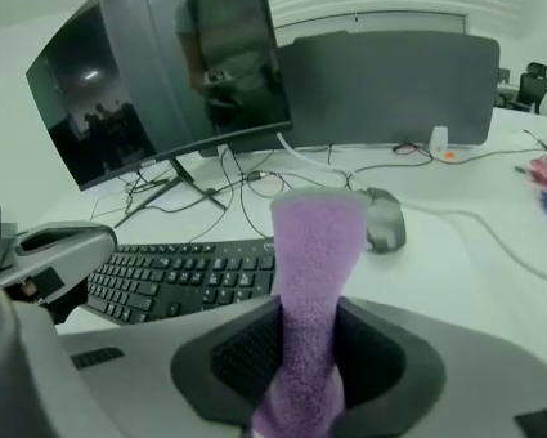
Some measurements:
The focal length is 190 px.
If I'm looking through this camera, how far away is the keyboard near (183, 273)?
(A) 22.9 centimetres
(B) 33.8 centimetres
(A)
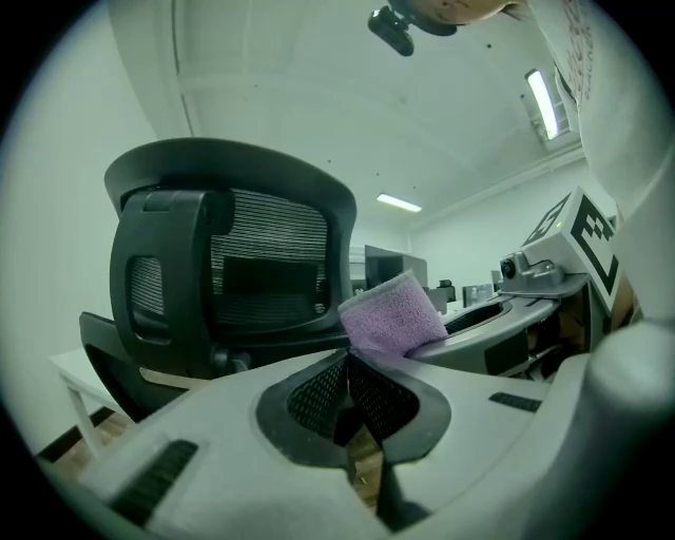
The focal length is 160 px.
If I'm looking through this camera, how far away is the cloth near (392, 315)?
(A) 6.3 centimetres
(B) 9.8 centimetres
(B)
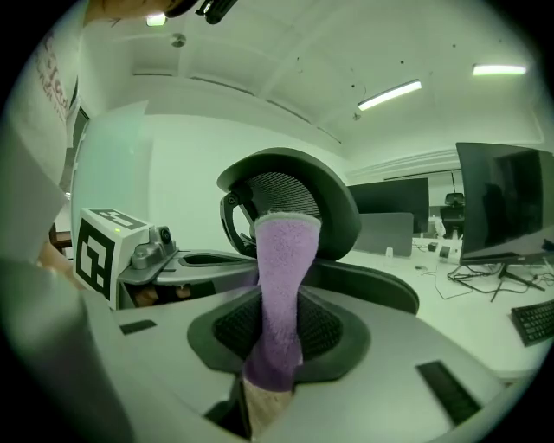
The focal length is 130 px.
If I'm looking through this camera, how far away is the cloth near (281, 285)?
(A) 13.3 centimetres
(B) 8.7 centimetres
(B)
